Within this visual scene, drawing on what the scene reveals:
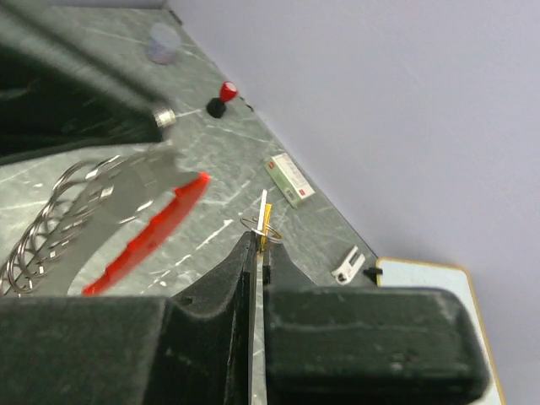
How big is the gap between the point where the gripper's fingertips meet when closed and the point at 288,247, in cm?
50.4

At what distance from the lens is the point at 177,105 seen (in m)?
0.652

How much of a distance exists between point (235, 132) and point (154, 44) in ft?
0.762

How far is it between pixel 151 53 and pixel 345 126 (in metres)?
0.430

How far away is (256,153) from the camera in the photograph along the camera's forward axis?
72.8 centimetres

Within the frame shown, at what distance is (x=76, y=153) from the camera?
477 millimetres

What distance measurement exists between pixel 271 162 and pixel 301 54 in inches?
9.51

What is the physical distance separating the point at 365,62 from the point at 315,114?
6.07 inches

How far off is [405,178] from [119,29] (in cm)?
66.7

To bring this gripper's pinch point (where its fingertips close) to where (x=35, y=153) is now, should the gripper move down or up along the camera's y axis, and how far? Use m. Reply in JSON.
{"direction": "up", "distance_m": 0.033}

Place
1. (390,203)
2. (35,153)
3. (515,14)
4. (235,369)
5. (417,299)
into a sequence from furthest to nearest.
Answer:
(390,203) > (515,14) > (35,153) > (235,369) > (417,299)

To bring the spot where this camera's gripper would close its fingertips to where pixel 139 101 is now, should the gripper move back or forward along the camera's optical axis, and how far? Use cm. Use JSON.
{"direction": "back", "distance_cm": 4.4}

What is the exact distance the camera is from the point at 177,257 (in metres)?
0.491

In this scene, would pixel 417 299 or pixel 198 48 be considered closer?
pixel 417 299

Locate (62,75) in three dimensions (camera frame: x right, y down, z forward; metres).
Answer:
(-0.060, -0.035, 0.092)

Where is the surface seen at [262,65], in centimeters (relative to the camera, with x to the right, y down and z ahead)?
(-3.1, -31.0, 76.2)

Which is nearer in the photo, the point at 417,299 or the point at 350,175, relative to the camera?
the point at 417,299

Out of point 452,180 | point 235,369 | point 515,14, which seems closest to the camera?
point 235,369

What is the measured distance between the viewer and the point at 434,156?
0.665 metres

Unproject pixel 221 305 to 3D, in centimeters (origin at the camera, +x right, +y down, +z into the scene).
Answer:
(-1.1, 2.2, 6.9)

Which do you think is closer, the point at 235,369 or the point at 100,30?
the point at 235,369

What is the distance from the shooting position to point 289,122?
79.2 centimetres

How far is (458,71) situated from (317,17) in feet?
0.944

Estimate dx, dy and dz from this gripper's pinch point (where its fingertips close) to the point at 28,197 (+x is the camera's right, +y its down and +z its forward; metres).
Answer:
(-0.307, -0.021, 0.260)

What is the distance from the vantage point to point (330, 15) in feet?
2.124

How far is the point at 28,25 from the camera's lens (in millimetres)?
88

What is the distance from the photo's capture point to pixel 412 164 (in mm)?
694
